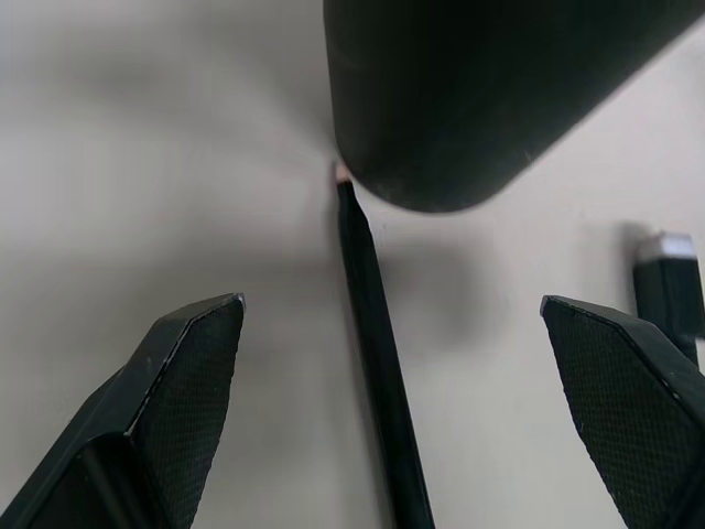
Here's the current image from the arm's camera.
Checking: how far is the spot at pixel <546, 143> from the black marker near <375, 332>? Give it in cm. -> The distance is about 6.7 centimeters.
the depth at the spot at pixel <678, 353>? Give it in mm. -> I'd estimate 67 millimeters.
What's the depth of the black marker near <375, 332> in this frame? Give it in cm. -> Estimated at 11.9 centimeters.
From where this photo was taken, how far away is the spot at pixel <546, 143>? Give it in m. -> About 0.111 meters from the camera.
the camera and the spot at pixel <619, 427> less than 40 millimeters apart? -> Nope
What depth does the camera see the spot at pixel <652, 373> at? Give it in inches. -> Around 2.5 inches.
